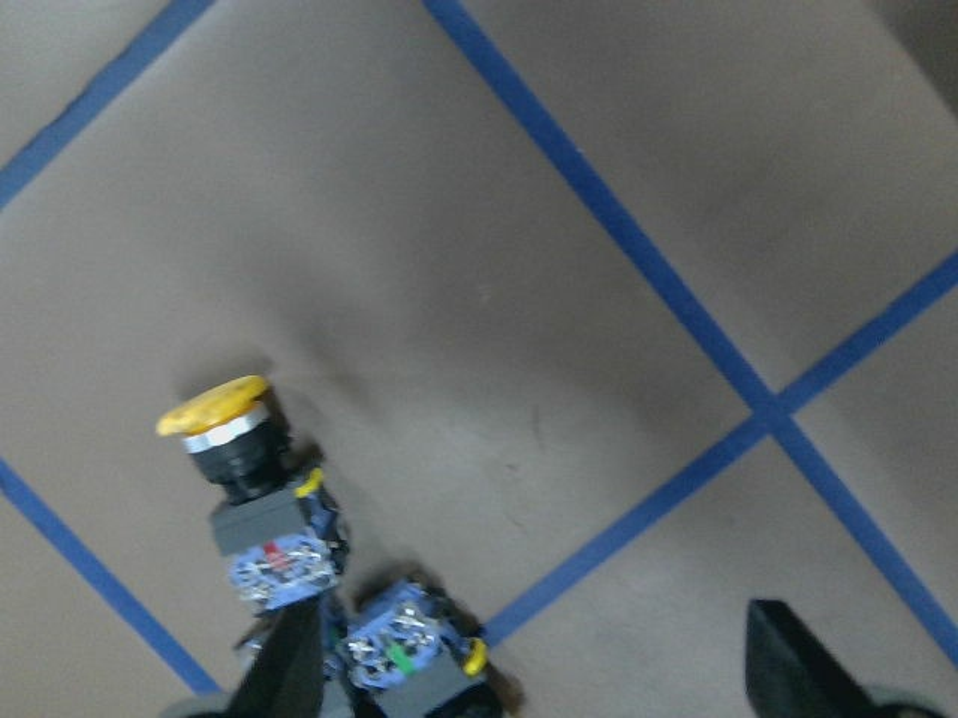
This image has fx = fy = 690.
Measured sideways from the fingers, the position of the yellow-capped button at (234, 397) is 4 inches left.
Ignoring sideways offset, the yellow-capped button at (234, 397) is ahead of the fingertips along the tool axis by 4 inches.
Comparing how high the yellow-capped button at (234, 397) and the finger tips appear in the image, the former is higher.
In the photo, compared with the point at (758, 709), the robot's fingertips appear higher.
